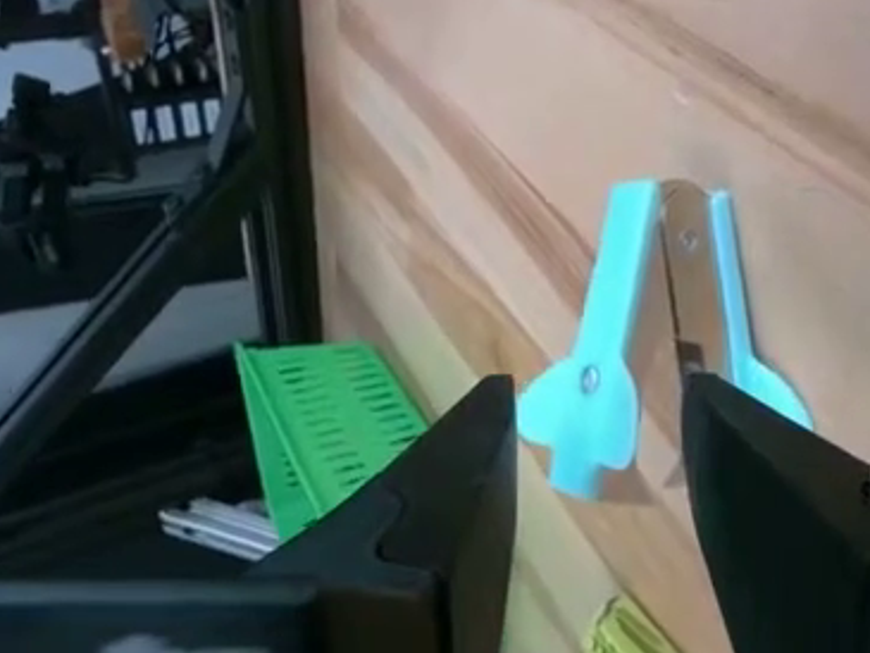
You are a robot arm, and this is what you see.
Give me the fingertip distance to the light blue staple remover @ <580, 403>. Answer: 13 millimetres
